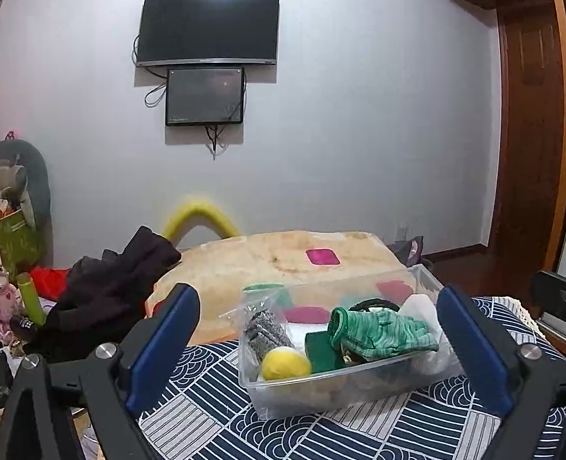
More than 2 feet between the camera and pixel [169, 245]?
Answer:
yes
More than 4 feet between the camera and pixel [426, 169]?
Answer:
yes
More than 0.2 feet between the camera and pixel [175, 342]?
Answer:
yes
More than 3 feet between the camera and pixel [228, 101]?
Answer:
yes
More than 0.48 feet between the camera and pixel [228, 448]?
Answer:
yes
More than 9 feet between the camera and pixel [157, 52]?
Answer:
no
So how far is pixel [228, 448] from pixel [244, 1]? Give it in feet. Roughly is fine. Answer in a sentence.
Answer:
The distance separating pixel [228, 448] and pixel [244, 1] is roughly 6 feet.
